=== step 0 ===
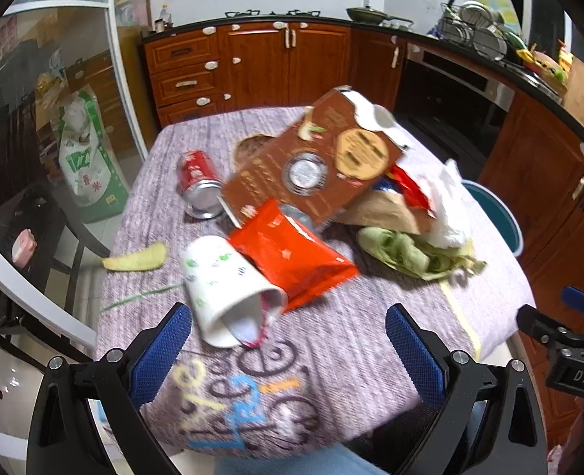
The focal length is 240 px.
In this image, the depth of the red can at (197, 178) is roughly 10.1 inches.
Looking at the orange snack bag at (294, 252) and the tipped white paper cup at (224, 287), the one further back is the orange snack bag.
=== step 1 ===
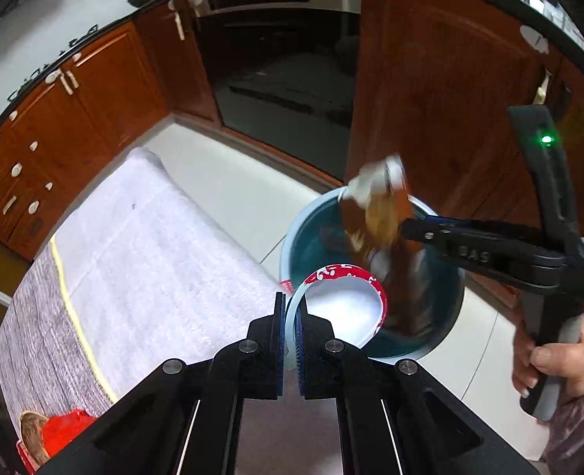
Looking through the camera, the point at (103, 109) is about 30.9 inches away.
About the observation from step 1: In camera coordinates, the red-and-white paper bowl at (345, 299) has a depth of 5.0 inches.
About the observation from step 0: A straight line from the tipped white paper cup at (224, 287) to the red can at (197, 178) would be 6.0 inches long.
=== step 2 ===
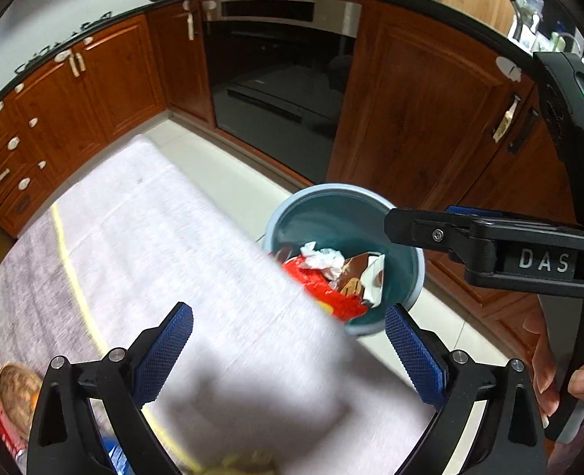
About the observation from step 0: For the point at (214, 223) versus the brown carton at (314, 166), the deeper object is the point at (214, 223).
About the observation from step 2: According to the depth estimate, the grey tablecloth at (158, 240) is 9.6 inches from the camera.
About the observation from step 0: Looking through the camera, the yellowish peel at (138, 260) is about 9.6 inches away.
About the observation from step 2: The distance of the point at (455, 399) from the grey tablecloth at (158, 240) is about 11.2 inches.
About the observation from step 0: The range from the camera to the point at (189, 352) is 7.4 inches.
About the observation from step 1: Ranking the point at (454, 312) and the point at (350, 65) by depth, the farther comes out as the point at (350, 65).
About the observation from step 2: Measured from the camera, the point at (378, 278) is 15.1 inches away.
